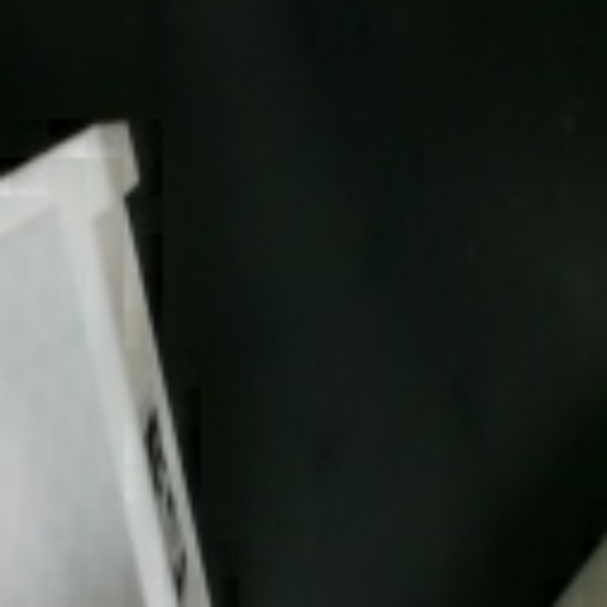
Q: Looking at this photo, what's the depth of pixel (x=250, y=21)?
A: It's roughly 17 cm from the lens.
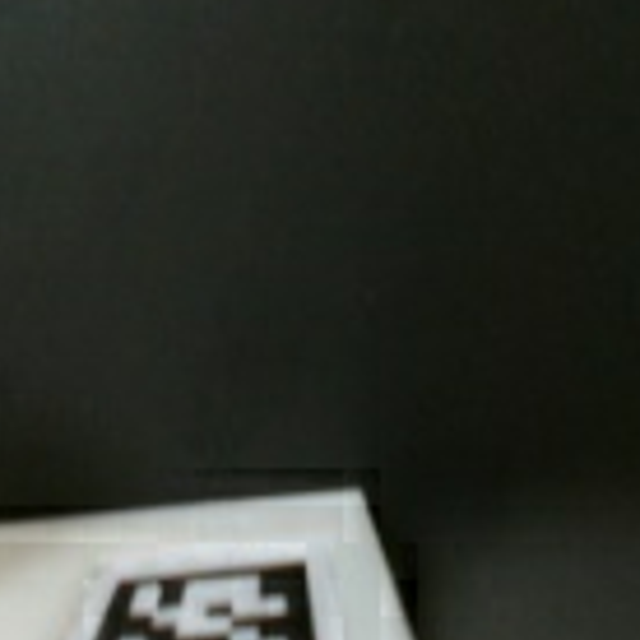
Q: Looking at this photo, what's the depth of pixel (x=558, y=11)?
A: It's roughly 9 cm from the lens.
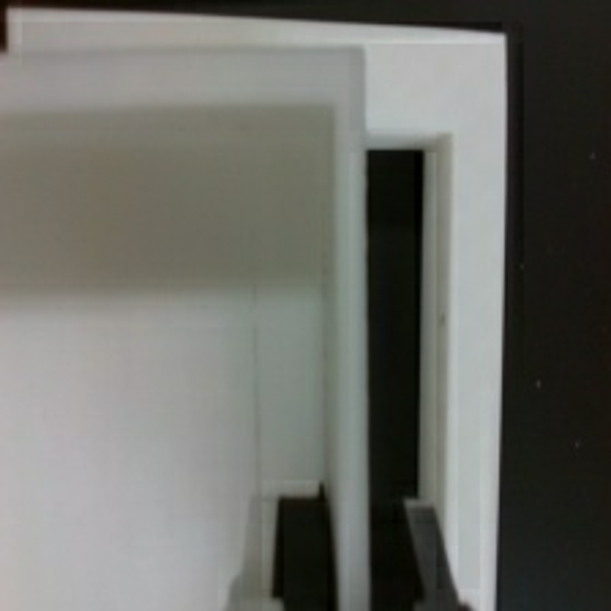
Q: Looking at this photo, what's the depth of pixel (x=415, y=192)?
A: It's roughly 18 cm from the lens.
